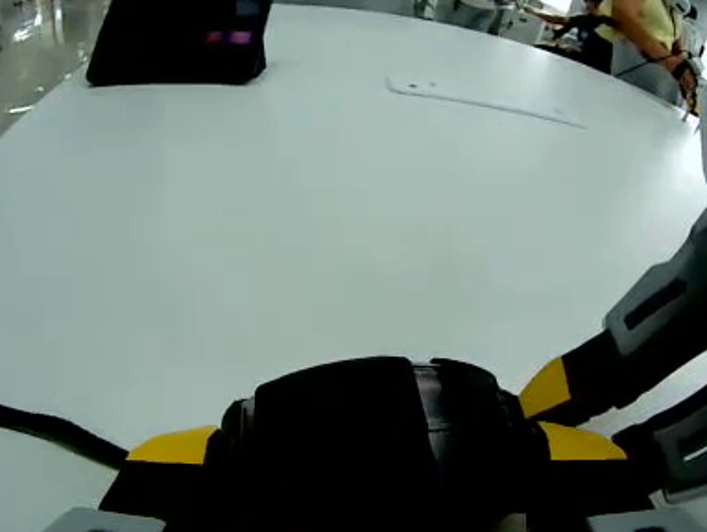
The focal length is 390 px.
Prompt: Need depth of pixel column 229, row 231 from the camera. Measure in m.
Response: 0.234

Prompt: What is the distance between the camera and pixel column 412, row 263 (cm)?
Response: 23.6

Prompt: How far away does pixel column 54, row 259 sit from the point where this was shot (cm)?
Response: 19.6

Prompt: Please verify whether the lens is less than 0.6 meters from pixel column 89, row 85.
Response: Yes.

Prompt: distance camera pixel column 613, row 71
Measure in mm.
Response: 1086

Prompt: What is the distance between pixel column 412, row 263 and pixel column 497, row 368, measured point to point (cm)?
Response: 8.2

